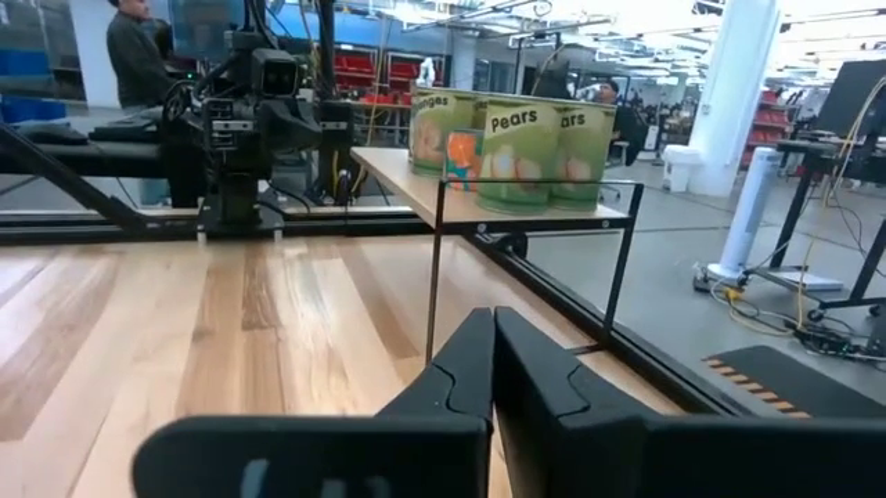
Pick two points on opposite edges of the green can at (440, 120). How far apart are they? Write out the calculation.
Actual size ≈ 9.5 cm
Opposite edges: (434, 174), (445, 89)
Size in the image = sqrt((445 - 434)^2 + (174 - 89)^2) = 86 px
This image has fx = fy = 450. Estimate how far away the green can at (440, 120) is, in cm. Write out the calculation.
Distance from the camera = focal length * actual size / size in the image = 450 * 9.5 / 86 = 49.7 cm
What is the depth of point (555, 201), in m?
0.411
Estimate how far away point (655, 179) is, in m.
5.509
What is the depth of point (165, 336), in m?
0.426
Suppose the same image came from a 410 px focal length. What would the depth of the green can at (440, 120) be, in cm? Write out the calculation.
Distance from the camera = focal length * actual size / size in the image = 410 * 9.5 / 86 = 45.3 cm
